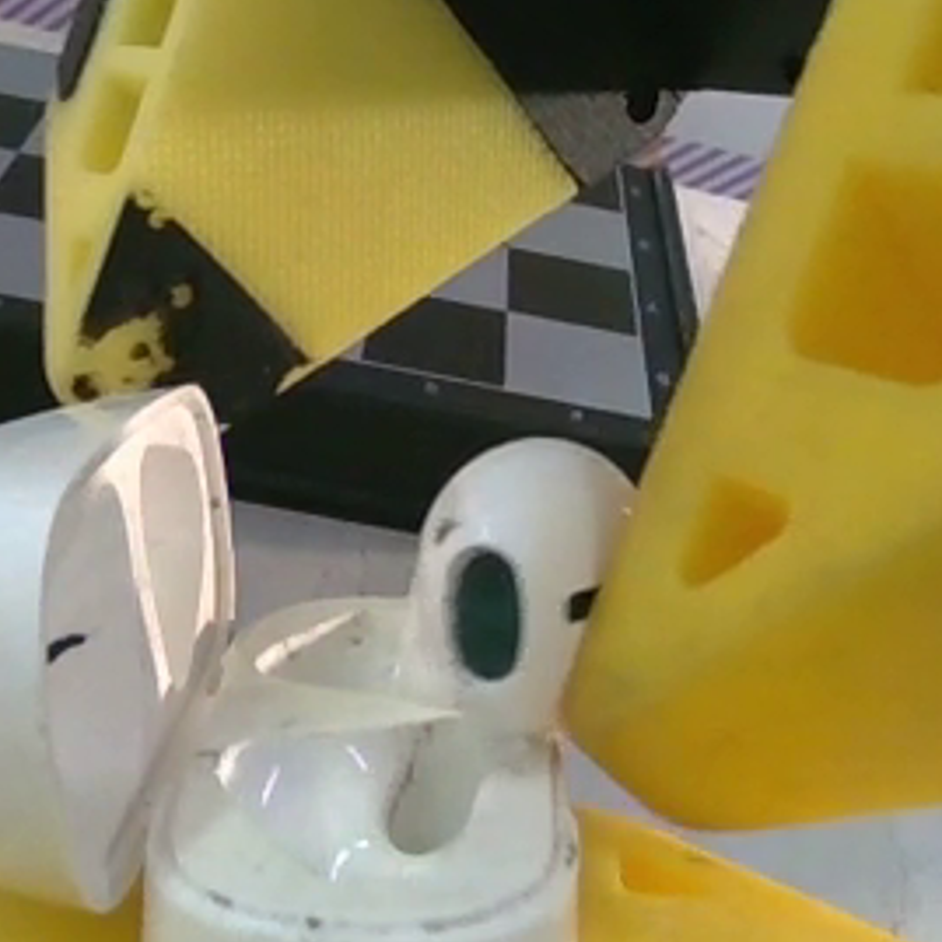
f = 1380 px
> In pixel coordinates, is x of the lid near x=8, y=646 minus x of the white earbud near x=485, y=576 negative or positive?
negative
> Which one, the lid near x=8, y=646 or the white earbud near x=485, y=576, is not the rightmost of the two?
the lid
